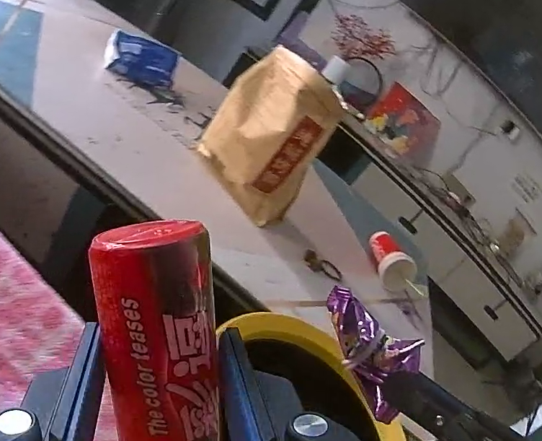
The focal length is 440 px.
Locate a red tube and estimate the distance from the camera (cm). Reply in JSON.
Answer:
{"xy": [158, 370], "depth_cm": 9.9}

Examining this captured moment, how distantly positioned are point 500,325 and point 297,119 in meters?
1.83

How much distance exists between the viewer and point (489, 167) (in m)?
2.09

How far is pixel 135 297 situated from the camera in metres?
0.10

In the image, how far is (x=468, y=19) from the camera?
1.83 m

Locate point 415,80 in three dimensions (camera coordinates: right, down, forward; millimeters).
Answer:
(745, -678, 2053)

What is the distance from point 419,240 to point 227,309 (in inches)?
60.46

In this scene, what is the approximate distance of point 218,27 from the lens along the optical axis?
220.6cm

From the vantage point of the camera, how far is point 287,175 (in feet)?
2.30

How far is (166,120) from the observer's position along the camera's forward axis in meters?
0.82

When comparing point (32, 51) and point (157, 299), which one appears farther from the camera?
point (32, 51)

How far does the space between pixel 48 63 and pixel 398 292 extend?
0.84 metres

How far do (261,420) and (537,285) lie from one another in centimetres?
260.0

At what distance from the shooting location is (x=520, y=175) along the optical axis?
204.7 centimetres

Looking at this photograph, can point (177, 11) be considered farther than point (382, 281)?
Yes

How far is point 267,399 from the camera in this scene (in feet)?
0.31

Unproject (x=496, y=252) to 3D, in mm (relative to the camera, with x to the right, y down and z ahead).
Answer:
(1205, 157, 2113)

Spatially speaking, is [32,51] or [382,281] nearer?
[32,51]
